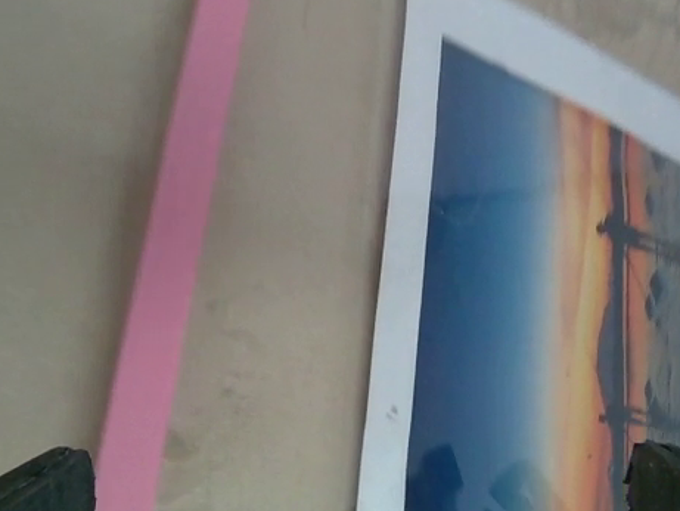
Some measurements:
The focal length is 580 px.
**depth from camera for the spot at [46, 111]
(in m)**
0.218 m.

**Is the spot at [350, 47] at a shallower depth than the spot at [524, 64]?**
Yes.

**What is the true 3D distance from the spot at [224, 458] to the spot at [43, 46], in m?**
0.173 m.

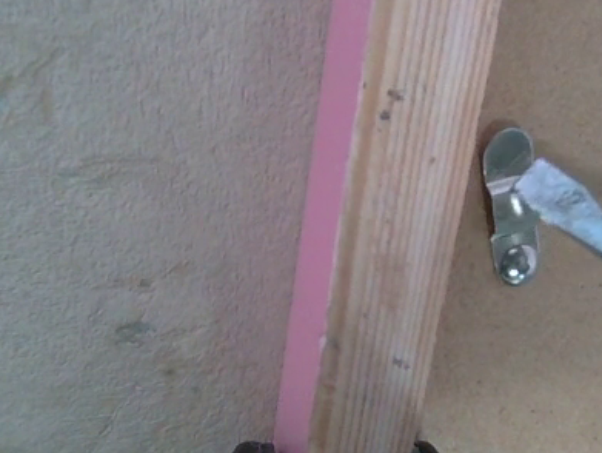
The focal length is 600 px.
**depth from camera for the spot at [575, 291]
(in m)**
0.092 m.

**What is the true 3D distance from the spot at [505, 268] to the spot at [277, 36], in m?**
0.047 m.

